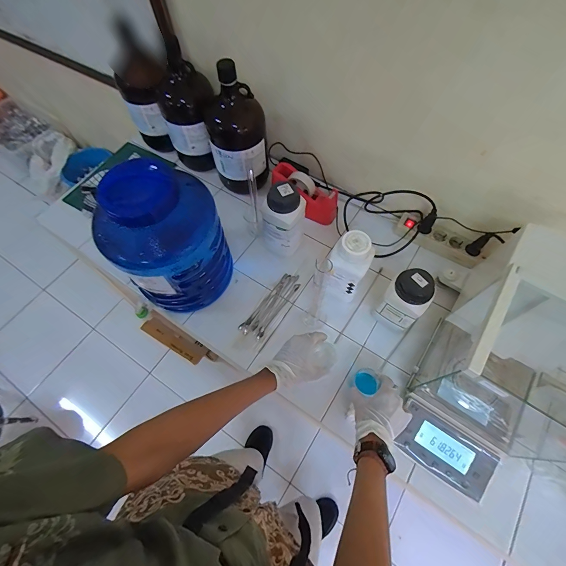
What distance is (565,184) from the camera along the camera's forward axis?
67.3cm

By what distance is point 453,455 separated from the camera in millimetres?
602

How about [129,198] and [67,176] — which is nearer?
[129,198]

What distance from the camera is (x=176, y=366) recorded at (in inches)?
62.17

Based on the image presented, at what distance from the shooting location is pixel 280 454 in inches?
51.93

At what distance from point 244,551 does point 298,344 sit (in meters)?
0.320

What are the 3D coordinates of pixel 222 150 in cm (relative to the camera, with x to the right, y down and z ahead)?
(-16.1, -34.9, 81.0)

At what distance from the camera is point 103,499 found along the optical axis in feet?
0.970

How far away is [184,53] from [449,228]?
864 millimetres

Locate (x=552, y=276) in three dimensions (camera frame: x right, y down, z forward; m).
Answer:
(0.604, -0.015, 0.687)

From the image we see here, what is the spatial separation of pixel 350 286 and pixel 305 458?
950mm

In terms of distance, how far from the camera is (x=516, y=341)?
2.135ft

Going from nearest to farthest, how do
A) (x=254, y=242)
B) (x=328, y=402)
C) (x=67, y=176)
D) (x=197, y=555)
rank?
1. (x=197, y=555)
2. (x=328, y=402)
3. (x=254, y=242)
4. (x=67, y=176)

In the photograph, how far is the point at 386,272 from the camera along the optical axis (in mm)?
819

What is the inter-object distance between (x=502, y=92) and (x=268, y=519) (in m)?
0.979

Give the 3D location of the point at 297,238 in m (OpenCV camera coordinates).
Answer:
(0.040, -0.122, 0.846)

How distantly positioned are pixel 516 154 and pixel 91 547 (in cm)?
100.1

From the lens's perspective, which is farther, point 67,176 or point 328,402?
point 67,176

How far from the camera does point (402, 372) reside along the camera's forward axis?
0.704 meters

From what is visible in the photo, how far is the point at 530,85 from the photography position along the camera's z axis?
66.4cm

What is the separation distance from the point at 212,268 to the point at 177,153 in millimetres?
529

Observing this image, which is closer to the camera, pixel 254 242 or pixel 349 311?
pixel 349 311

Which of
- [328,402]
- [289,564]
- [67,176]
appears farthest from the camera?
[67,176]
